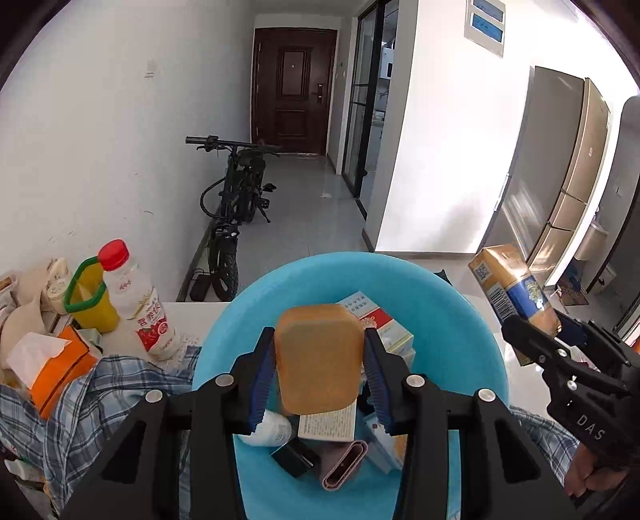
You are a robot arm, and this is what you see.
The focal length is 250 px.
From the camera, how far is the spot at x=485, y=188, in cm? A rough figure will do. 141 centimeters
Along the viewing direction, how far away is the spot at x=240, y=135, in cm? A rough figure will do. 268 centimeters
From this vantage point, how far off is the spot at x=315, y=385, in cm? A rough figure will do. 11 centimeters
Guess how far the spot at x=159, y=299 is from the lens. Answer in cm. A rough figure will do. 28 centimeters
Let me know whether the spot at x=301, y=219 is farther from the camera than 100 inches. No
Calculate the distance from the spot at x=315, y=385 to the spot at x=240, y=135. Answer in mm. 3282 millimeters
